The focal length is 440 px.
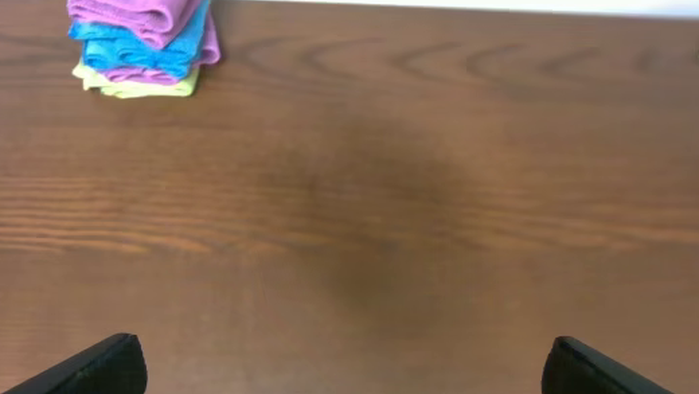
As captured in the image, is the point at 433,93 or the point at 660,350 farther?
the point at 433,93

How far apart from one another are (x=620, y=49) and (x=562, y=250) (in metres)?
0.334

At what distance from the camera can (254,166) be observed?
0.463m

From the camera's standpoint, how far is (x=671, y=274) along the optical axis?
0.453 metres

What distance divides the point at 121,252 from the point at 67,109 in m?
0.188

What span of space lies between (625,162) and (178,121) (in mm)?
516

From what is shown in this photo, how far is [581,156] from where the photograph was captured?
1.678 ft

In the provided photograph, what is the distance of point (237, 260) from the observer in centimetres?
41.4

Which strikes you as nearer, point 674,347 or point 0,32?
point 674,347

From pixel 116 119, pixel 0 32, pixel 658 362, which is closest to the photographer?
pixel 658 362

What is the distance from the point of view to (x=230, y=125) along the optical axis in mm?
483

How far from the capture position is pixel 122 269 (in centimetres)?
39.9

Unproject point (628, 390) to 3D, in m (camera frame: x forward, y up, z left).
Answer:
(0.069, -0.031, -0.045)

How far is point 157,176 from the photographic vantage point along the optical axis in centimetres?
44.5

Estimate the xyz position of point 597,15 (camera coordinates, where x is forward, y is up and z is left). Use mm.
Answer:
(630, 260, -354)

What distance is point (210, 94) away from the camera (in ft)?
1.638

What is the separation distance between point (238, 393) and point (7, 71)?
0.445m

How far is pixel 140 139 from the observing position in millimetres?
463

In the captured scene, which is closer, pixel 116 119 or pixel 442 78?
pixel 116 119

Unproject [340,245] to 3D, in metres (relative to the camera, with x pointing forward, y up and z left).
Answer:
(0.432, -0.048, 0.009)

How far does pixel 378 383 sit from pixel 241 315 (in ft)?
0.446

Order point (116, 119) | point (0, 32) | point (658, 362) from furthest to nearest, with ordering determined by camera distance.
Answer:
1. point (0, 32)
2. point (116, 119)
3. point (658, 362)
